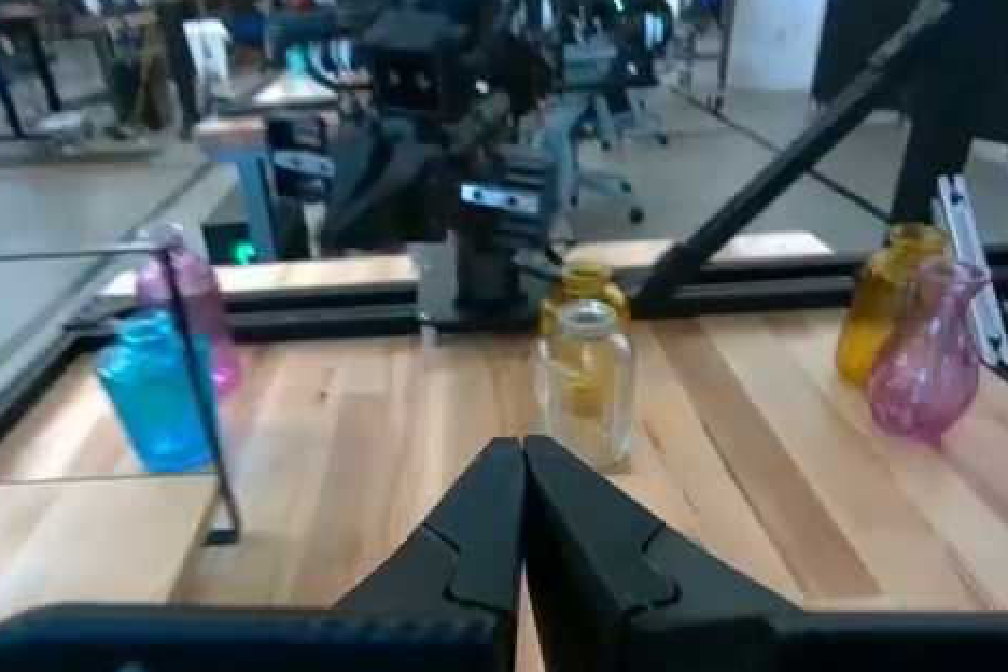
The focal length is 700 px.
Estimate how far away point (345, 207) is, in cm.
36.1
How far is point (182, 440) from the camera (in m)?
0.454
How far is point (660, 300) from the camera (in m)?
0.606
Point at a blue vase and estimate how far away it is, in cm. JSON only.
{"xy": [141, 365], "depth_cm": 43.2}
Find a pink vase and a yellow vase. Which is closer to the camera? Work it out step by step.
Pink vase: at (925, 375), depth ≈ 42.1 cm
Yellow vase: at (882, 298), depth ≈ 46.5 cm
Depths: 42.1 < 46.5
Closer: pink vase
